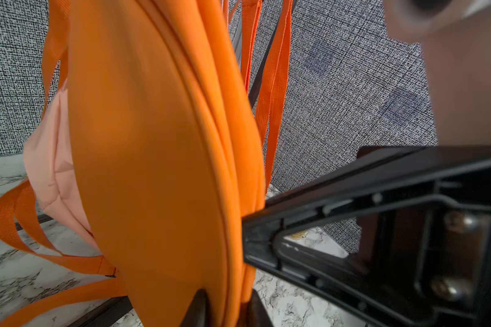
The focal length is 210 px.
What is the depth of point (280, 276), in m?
0.07
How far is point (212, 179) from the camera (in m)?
0.07
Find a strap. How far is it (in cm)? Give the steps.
Pixel: (274, 87)
Edge pixels: (261, 86), (286, 90)
Apparent size = sqrt((286 - 261)^2 + (90 - 86)^2) = 25 px
Actual size: about 4.0 cm
Distance from the camera = focal length * actual size / apparent size = 210 * 4.0 / 25 = 33.6 cm
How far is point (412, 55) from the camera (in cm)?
44.4
